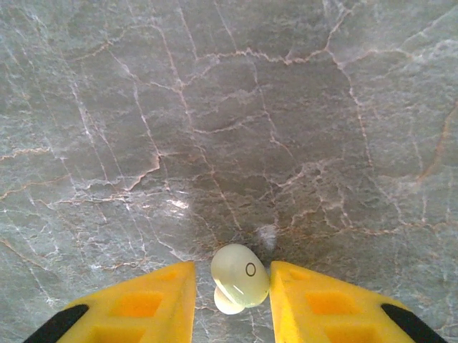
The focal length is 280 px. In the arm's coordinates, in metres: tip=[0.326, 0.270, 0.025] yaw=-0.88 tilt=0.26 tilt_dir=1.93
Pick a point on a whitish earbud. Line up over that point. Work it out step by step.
Whitish earbud: pixel (240, 277)
Where the gripper would land: (233, 274)
Gap right in the picture ≈ 0.003 m
Gap up in the picture ≈ 0.004 m
Picture right, in the arm's axes = (cos(yaw), sin(yaw)) = (cos(-0.88), sin(-0.88)) = (0.637, -0.771)
Picture up, in the arm's axes = (-sin(yaw), cos(yaw)) = (0.771, 0.637)
Move = gap right × picture right + gap up × picture up = 0.003 × (0.637, -0.771) + 0.004 × (0.771, 0.637) = (0.005, 0.000) m
Target = tip + move = (0.326, 0.270) + (0.005, 0.000) = (0.331, 0.270) m
Distance to move = √(0.005² + 0.000²) = 0.005 m
Lined up before moving (within 0.02 m)? 0.005 < 0.02, so yes
